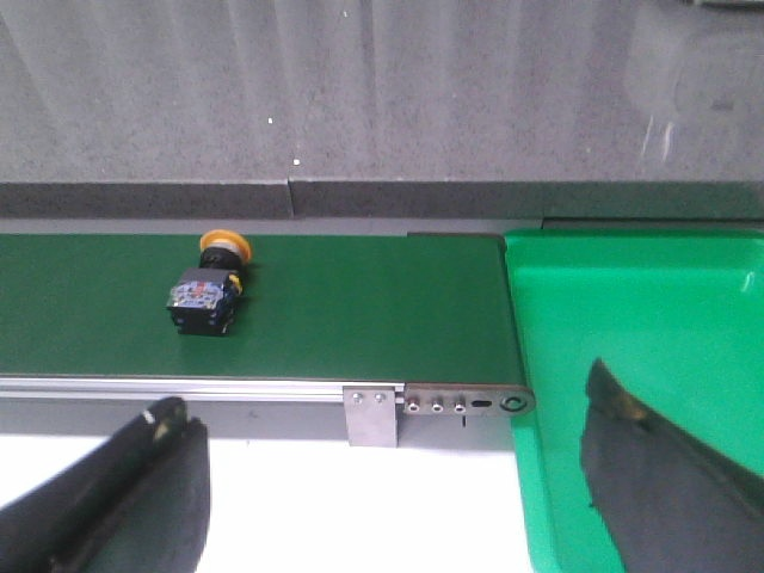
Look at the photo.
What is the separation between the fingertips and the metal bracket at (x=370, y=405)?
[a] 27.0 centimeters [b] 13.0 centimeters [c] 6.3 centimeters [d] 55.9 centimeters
a
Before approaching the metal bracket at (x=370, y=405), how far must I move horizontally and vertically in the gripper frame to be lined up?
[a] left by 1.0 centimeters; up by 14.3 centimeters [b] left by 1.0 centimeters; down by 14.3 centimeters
b
